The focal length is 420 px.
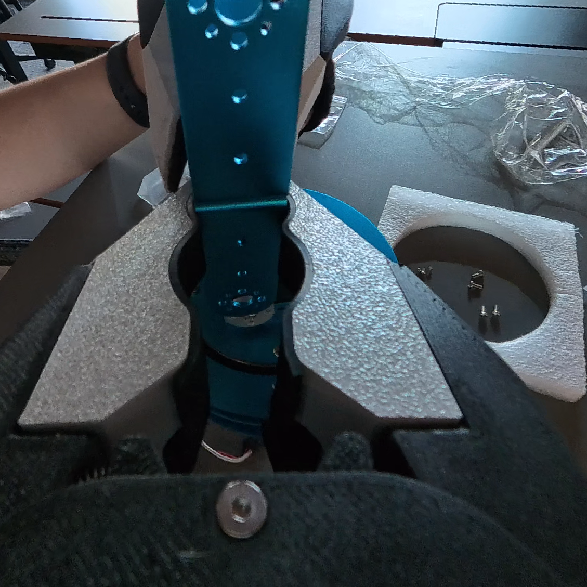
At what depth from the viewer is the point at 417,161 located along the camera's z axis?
0.341 meters

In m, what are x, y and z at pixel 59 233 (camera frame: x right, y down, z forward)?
(-0.184, -0.049, 0.305)

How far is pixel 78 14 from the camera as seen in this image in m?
1.578

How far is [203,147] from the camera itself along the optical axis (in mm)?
97

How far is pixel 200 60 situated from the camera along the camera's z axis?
0.260 ft

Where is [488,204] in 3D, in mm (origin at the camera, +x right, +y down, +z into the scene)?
(140, -71, 317)

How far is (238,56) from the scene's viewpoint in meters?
0.080

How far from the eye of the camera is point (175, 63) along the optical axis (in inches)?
3.08

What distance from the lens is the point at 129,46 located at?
24.9cm

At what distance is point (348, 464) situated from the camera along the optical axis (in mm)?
64

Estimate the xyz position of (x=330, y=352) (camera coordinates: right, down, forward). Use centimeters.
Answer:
(0.6, 0.9, 7.9)

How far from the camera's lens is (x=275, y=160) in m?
0.103
